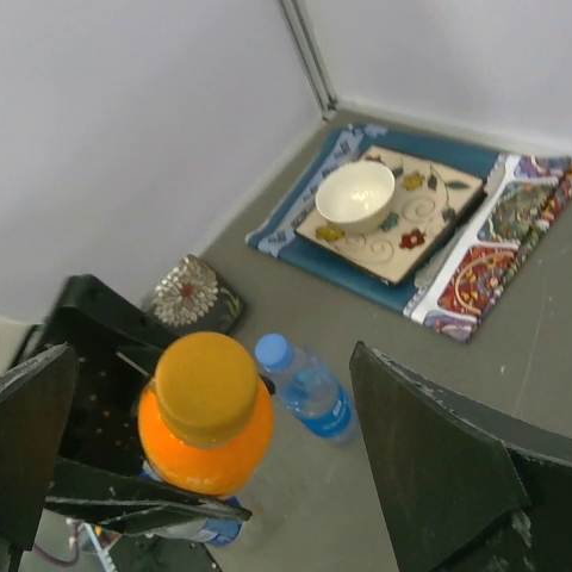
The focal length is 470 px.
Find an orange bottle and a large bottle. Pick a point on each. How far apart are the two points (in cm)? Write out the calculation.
Orange bottle: at (205, 411), depth ≈ 17.1 cm
Large bottle: at (309, 387), depth ≈ 47.3 cm
Difference in the image plane ≈ 10.7 cm
Depth difference = 47.3 - 17.1 = 30.2 cm
Straight-line distance = √(difference in the image plane² + depth difference²) = √(10.7² + 30.2²) = 32.0 cm
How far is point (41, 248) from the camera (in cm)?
76.9
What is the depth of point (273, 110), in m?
0.917
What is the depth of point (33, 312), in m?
0.813
